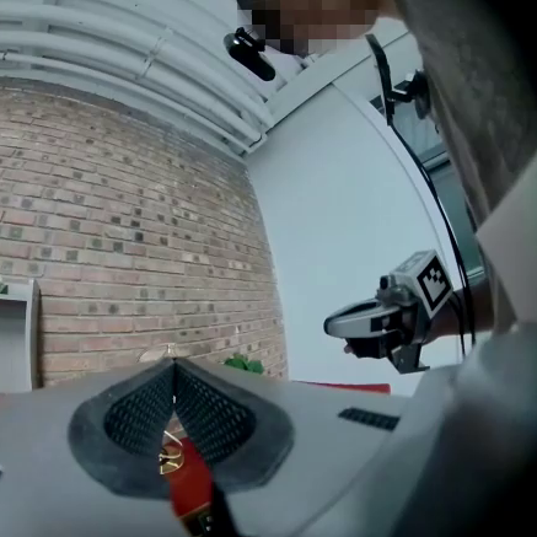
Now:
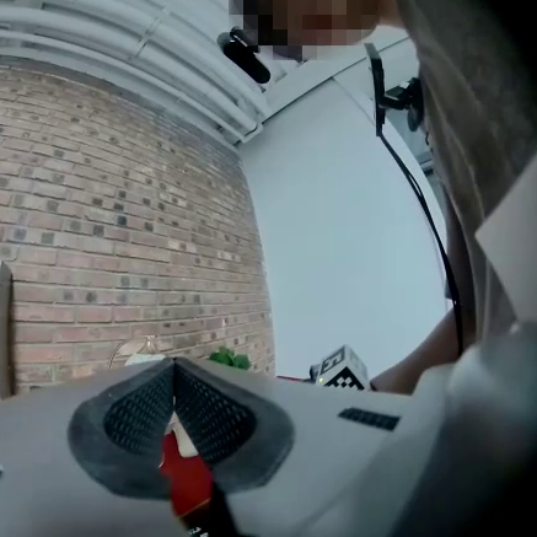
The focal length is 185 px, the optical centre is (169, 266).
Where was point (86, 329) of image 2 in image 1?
[110, 339]
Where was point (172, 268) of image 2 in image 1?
[187, 279]
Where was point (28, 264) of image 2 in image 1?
[55, 280]
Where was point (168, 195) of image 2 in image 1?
[181, 210]
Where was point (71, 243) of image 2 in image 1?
[94, 260]
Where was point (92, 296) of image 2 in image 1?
[115, 308]
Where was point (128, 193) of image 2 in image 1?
[143, 210]
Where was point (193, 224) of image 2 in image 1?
[205, 236]
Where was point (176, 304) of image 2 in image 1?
[191, 313]
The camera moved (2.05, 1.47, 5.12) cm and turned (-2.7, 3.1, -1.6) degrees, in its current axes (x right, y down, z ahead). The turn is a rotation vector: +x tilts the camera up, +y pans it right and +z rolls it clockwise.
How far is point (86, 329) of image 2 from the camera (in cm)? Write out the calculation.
Same point in image 1: (110, 339)
Lens distortion: too large to triangulate
Depth ≈ 54.2 cm
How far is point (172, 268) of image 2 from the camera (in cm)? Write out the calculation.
Same point in image 1: (187, 279)
Lens distortion: small
Without the rotation = (187, 279) rotated by (2.7, -3.1, 1.6) degrees = (177, 271)
Parallax in x = 177 - 172 = 5 px, too small to triangulate
Depth ≈ 78.9 cm
